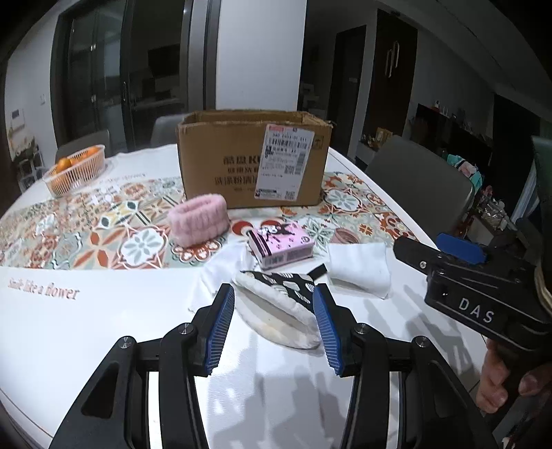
Planning a pinch grasp on the pink printed tissue pack @ column 276, row 245: how wide is it, in inches? Number only.
Answer:
2.8
Depth of the brown cardboard box @ column 219, row 144 from the viewer, in inches? Number only.
Answer:
10.8
Need depth of the pink printed tissue pack @ column 276, row 245 from the camera. (in inches) Number only.
Answer:
10.0
